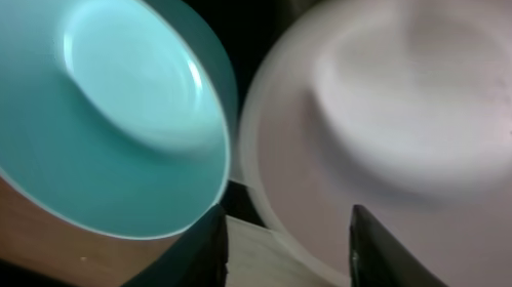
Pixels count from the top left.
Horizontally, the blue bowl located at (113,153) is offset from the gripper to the left.
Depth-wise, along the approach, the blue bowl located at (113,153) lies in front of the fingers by 8.1 cm.
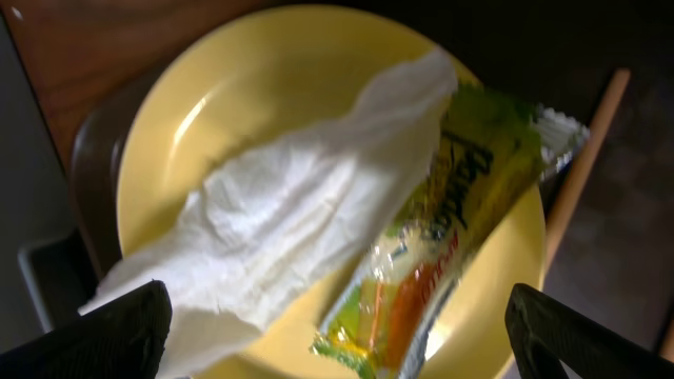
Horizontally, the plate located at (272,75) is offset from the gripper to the left.
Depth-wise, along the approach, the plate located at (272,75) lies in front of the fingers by 8.2 cm.
